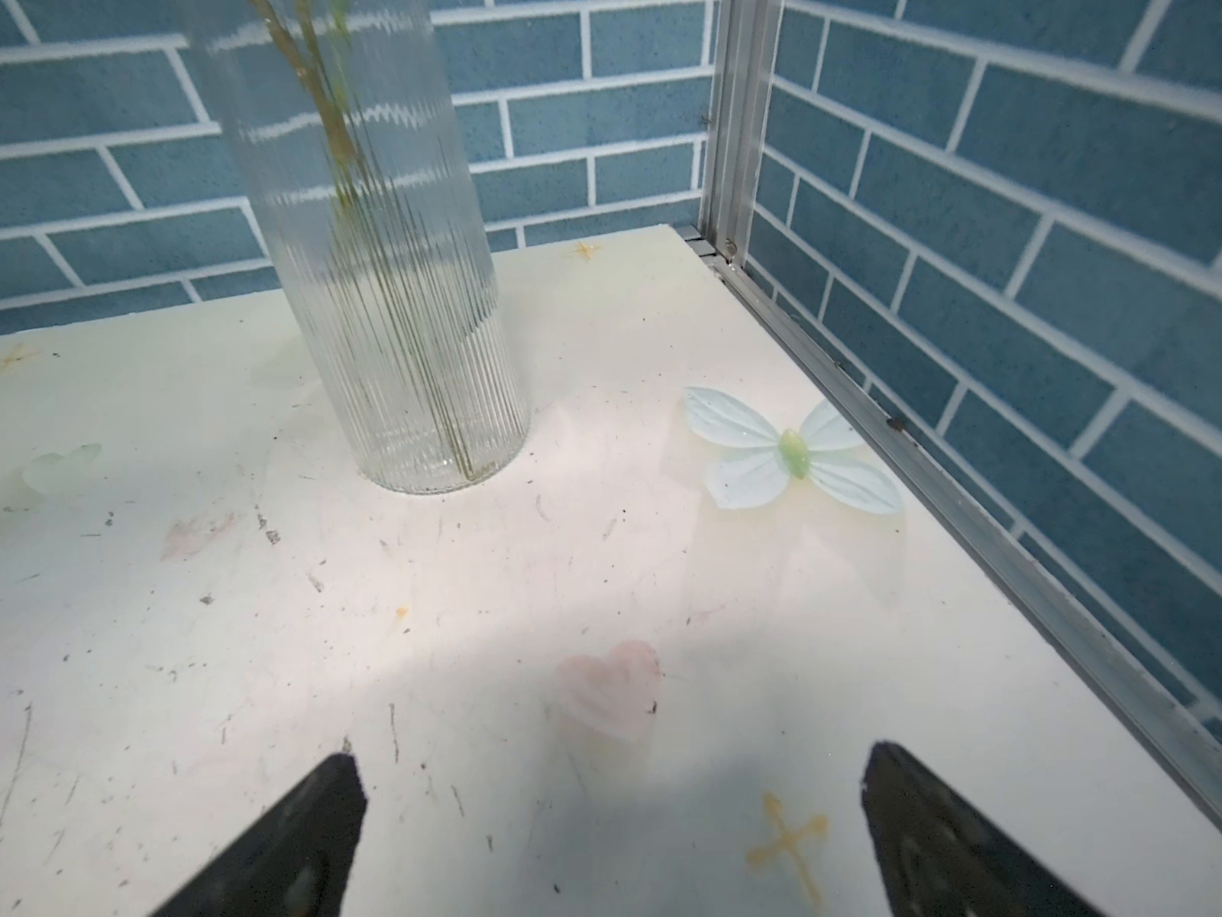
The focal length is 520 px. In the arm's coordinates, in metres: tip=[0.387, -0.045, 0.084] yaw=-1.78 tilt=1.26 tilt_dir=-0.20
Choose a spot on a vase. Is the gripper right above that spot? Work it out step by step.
Vase: at (325, 87)
Where the gripper would land: (610, 866)
Gap right in the image ≈ -0.076 m
Gap up in the image ≈ 0.143 m
Image right, in the arm's axes = (cos(yaw), sin(yaw)) = (cos(-1.78), sin(-1.78)) = (-0.208, -0.978)
Image up, in the arm's axes = (-sin(yaw), cos(yaw)) = (0.978, -0.208)
Move = gap right × image right + gap up × image up = -0.076 × (-0.208, -0.978) + 0.143 × (0.978, -0.208) = (0.156, 0.045) m
Goal = tip + move = (0.387, -0.045) + (0.156, 0.045) = (0.543, 0.000) m
Distance to move = √(0.156² + 0.045²) = 0.162 m
Lined up (within 0.02 m)? 0.162 ≥ 0.02, so no
